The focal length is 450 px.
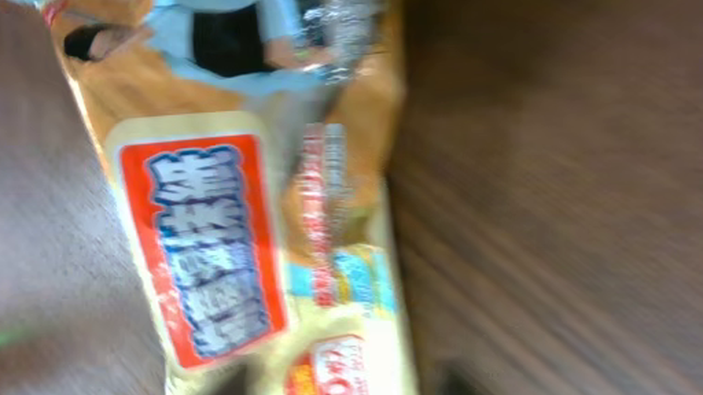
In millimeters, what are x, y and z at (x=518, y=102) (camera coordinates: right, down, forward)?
(61, -35, 165)

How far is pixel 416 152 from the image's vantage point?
18.1cm

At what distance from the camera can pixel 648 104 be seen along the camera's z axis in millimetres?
148

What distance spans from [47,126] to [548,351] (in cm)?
30.5

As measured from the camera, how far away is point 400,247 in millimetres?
186

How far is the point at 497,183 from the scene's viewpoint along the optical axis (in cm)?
16.9

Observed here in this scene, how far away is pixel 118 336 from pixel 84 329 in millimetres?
32

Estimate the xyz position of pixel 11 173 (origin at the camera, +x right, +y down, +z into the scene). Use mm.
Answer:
(-230, -16, 296)

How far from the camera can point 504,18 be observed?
6.50 inches

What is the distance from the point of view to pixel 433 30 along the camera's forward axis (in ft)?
0.577

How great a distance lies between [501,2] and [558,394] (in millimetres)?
146

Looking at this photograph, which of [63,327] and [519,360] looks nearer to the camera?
[519,360]

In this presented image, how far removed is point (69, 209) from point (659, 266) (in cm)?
30.6

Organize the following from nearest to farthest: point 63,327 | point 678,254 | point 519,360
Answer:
point 678,254 < point 519,360 < point 63,327

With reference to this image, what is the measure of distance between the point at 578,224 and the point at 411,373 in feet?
0.288

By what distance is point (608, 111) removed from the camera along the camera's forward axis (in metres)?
0.153

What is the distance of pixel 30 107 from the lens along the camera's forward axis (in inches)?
11.09

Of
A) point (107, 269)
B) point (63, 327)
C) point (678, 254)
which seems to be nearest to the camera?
point (678, 254)

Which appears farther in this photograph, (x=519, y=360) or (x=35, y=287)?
(x=35, y=287)

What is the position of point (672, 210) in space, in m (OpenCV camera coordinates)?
(0.105, 0.004, 0.147)

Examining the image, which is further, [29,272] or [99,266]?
[29,272]

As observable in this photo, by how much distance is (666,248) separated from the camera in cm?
14.8

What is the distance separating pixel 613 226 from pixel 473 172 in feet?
0.168
